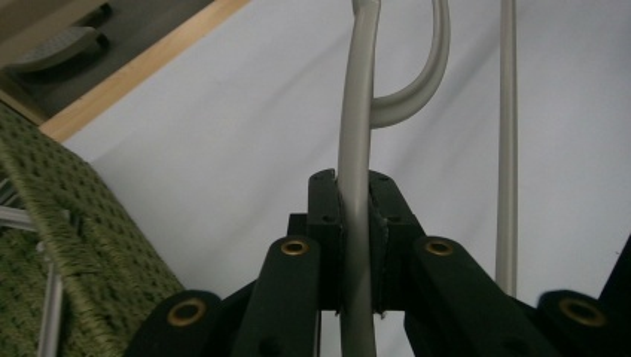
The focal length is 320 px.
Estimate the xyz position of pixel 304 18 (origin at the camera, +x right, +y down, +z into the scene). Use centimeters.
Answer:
(-1.5, -20.9, 42.1)

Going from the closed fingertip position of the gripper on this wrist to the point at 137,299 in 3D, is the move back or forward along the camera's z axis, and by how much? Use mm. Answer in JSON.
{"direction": "forward", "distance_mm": 65}

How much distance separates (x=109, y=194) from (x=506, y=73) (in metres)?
0.405

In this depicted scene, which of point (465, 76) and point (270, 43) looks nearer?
point (465, 76)

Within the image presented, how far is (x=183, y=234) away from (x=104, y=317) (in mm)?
152

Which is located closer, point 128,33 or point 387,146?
point 387,146

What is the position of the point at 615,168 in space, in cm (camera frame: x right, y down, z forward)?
(23.1, -0.8, 24.7)

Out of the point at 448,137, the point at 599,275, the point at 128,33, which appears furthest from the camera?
the point at 128,33

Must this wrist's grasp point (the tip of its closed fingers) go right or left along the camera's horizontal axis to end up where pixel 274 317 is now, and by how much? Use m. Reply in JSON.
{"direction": "left", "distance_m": 0.017}

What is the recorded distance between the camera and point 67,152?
31.5 cm

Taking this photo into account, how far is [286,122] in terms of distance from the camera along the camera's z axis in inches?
13.18

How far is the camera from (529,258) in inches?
8.93

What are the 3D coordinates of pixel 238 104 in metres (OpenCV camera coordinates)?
(-0.086, -0.083, 0.361)

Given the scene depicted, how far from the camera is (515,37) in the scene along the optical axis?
0.333 metres

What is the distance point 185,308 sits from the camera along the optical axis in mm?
61

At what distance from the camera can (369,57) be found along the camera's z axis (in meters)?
0.103

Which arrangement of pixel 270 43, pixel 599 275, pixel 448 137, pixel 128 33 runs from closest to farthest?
1. pixel 599 275
2. pixel 448 137
3. pixel 270 43
4. pixel 128 33

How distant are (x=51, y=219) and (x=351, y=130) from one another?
0.181m

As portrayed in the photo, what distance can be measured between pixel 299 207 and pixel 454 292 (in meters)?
0.225

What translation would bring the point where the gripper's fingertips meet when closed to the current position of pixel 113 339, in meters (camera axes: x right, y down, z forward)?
(-0.093, 0.059, 0.018)

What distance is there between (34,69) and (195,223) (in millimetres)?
1772

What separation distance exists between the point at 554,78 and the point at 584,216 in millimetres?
142

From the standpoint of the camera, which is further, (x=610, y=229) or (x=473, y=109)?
(x=473, y=109)

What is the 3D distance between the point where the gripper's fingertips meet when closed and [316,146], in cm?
20.2

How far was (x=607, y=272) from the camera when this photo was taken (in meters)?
0.213

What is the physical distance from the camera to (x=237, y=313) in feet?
0.220

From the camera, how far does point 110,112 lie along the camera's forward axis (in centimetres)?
39.5
